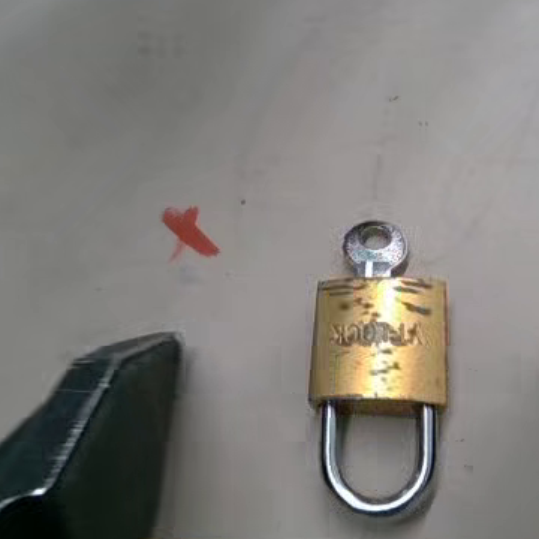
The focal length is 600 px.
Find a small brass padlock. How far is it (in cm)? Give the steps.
Pixel: (381, 322)
Endpoints: (312, 364), (445, 373)
Span in pixels = sqrt((445 - 312)^2 + (373 - 364)^2) = 133 px
Physical span ≈ 2.3 cm
Depth = focal length * physical span / span in pixels = 600 * 2.3 / 133 = 10.4 cm
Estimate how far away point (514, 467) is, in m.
0.10
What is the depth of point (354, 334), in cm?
10.1
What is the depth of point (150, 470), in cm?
8.4
